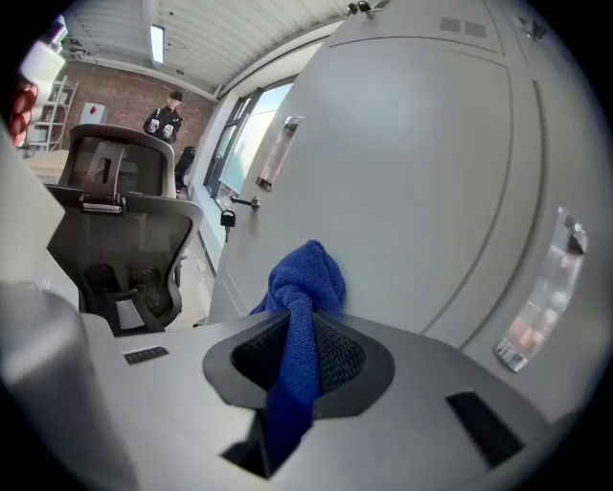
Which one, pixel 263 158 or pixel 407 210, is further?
pixel 263 158

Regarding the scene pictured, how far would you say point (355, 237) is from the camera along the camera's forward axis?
0.358 feet

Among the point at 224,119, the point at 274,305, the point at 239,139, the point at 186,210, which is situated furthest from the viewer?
the point at 224,119

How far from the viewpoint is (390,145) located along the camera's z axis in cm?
9.2

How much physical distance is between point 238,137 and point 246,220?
9.480 feet

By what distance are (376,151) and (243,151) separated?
2.513 metres

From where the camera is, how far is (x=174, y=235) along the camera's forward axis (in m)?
0.344

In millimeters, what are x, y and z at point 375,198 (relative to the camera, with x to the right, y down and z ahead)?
(53, -32, 100)

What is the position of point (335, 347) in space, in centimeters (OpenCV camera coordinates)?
(1.8, 6.2, 7.3)

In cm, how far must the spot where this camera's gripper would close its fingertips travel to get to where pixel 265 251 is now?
9.1

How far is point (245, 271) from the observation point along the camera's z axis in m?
0.206

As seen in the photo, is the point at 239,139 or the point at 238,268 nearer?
the point at 238,268

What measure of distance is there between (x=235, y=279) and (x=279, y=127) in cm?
25.1

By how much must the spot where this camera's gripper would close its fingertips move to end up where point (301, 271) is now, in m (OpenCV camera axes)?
(0.004, -0.030, 0.003)

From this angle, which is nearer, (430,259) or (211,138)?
(430,259)

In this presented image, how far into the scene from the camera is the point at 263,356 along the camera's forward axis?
0.231 feet

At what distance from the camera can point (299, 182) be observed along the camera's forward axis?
0.485 feet

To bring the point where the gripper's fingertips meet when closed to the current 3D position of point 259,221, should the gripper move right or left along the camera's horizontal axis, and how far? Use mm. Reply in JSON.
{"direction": "left", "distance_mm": 55}

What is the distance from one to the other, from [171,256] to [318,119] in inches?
22.63

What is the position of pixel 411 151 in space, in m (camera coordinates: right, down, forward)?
(0.079, -0.067, 0.082)

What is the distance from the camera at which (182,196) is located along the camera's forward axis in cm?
274.3

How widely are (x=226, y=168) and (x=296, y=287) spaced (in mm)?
3017

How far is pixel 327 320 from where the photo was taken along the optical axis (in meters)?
0.087

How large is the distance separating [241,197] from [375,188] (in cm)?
20.6

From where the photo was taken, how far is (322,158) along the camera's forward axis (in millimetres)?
131

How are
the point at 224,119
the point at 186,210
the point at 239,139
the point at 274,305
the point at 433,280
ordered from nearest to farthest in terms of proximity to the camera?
the point at 433,280
the point at 274,305
the point at 186,210
the point at 239,139
the point at 224,119

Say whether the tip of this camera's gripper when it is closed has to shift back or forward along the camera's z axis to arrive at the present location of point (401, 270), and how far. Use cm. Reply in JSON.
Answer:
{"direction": "back", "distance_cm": 1.9}
